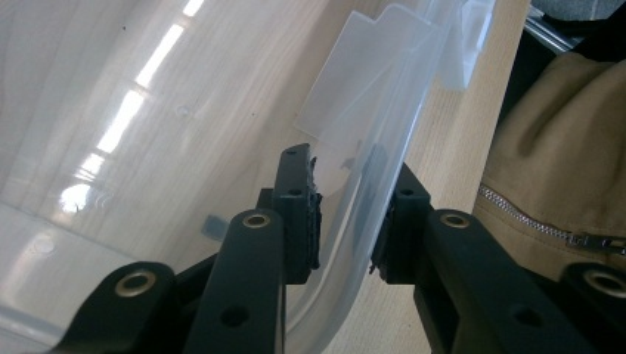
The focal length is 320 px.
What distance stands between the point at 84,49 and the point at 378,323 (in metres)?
0.20

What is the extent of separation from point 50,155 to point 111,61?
0.174ft

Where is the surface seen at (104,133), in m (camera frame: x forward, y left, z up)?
(0.151, 0.099, 0.021)

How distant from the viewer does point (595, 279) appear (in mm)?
62

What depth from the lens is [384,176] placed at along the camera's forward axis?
0.07 metres

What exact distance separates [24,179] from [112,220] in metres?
0.04

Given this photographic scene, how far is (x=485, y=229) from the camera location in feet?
0.23

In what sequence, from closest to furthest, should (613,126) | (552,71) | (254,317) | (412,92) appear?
1. (254,317)
2. (412,92)
3. (613,126)
4. (552,71)

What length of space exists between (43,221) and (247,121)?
10.1 cm

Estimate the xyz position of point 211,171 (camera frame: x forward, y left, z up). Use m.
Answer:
(0.159, 0.050, 0.003)

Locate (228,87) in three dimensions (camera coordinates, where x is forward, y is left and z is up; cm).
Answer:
(16.8, 4.5, 4.7)

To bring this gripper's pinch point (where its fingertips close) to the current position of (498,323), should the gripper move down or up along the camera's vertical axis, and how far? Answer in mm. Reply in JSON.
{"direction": "down", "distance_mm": 20}

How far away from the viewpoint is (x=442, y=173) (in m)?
0.19

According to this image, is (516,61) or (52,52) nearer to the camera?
(52,52)

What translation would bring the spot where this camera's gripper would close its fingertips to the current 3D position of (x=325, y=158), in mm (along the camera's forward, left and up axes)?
(61, 3, 12)

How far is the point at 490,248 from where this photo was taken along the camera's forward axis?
2.56 inches

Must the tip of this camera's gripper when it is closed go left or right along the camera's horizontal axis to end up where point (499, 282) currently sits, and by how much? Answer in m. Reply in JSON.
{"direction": "right", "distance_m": 0.023}

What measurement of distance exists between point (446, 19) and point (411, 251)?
6.1cm

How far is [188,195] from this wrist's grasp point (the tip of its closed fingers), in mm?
82

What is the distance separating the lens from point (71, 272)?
0.452 feet

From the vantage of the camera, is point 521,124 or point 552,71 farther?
point 552,71

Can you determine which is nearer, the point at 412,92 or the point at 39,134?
the point at 412,92

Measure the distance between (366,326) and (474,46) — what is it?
144 mm

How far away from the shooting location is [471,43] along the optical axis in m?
0.14

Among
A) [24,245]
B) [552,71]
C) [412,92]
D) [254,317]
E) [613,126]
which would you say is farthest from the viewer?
[552,71]

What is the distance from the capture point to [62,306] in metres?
0.14

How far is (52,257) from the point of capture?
13.7cm
